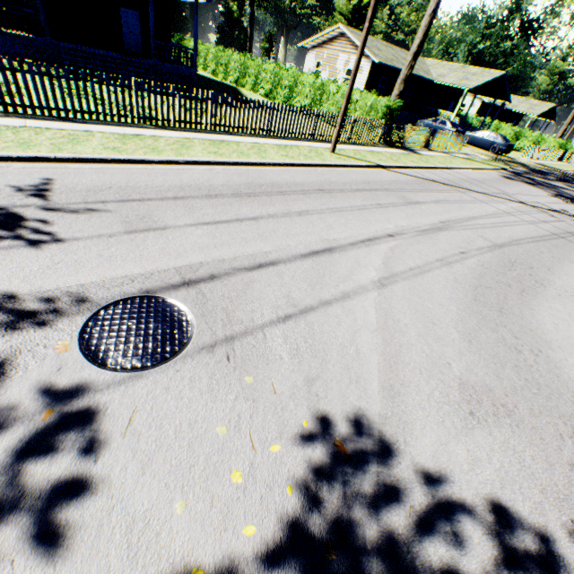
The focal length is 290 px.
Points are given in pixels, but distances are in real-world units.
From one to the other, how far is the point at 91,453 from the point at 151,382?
69 centimetres

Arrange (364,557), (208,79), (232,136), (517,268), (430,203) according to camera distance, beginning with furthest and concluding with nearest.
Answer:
(208,79), (232,136), (430,203), (517,268), (364,557)

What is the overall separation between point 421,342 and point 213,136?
9.72 metres

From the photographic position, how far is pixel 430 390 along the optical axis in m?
3.39

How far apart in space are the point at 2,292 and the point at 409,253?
6611 mm

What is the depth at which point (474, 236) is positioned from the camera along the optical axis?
8.01 meters

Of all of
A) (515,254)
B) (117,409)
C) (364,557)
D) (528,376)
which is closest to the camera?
(364,557)

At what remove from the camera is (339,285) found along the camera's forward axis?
4699 mm

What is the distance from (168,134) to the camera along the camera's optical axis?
9141 millimetres

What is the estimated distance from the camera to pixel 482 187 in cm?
1355

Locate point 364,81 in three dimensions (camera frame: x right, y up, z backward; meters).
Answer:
(7.72, 20.47, -28.55)

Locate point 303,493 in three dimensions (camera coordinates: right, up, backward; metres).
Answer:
(0.13, -1.66, -2.30)

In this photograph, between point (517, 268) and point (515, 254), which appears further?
point (515, 254)

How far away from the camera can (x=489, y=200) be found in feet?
38.8

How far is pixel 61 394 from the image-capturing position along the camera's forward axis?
2.51 m

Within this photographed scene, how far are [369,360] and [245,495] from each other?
6.64ft

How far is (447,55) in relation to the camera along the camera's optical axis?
220ft

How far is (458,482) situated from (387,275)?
10.9 feet

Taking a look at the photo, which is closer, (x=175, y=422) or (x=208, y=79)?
(x=175, y=422)

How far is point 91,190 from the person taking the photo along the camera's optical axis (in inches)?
216

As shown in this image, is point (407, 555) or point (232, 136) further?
point (232, 136)

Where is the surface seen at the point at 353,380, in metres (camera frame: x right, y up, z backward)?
(0.76, -1.07, -3.27)

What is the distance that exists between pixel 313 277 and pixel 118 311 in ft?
9.20
